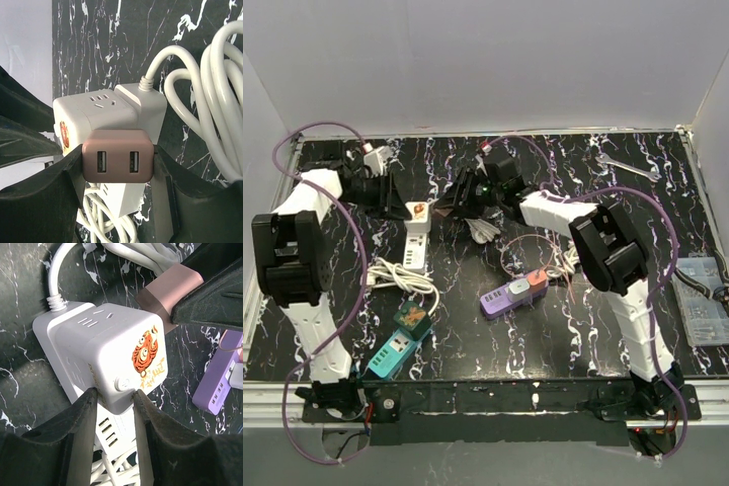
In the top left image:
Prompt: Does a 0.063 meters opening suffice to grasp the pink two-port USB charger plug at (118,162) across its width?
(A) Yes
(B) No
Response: (A)

